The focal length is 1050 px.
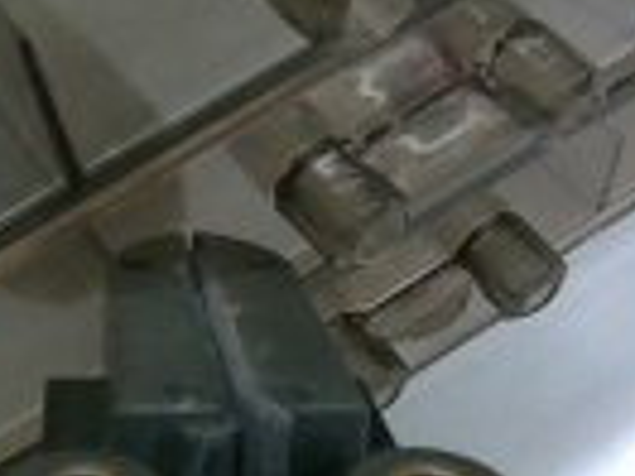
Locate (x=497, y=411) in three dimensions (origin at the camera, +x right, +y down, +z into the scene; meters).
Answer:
(0.025, 0.025, 0.156)

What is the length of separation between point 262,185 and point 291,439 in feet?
0.084

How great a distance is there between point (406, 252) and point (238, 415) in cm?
6.3

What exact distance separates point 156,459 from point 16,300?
0.072 feet

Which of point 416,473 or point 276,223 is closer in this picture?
point 416,473

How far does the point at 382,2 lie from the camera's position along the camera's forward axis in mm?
82

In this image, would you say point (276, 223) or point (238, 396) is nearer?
point (238, 396)

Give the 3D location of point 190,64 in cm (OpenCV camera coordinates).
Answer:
(-1.1, -1.5, 9.0)

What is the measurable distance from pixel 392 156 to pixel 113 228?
0.035 metres

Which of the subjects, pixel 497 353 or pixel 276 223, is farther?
pixel 497 353

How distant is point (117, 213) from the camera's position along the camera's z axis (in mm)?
85

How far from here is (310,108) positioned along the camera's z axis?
0.344ft

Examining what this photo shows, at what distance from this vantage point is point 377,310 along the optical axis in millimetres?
141

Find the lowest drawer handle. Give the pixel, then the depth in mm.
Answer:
[430, 295], 146 mm

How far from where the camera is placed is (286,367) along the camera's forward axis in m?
0.080

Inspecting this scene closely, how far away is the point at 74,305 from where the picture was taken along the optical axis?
0.087 m

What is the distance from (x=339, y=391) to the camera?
7.8cm

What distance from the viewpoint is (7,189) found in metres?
0.086
